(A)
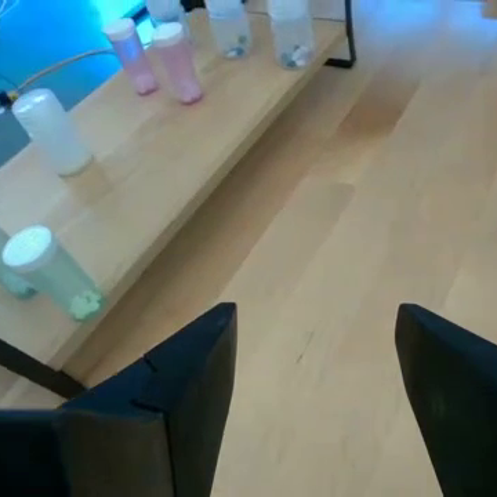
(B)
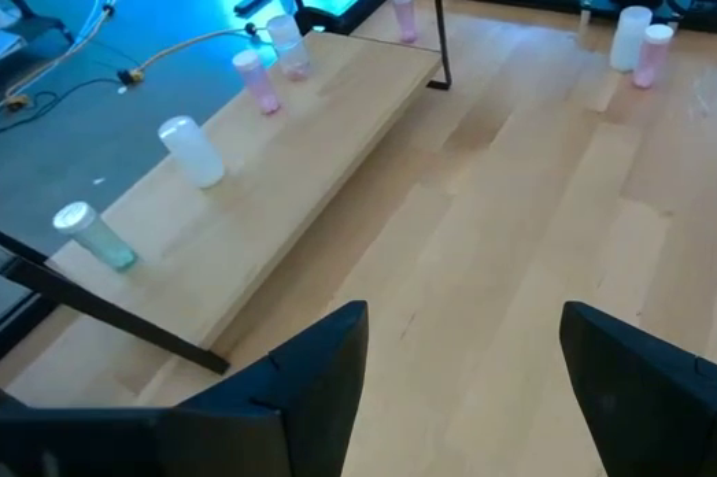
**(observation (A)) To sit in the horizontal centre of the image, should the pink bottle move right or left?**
right

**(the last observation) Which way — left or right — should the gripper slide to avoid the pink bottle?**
right

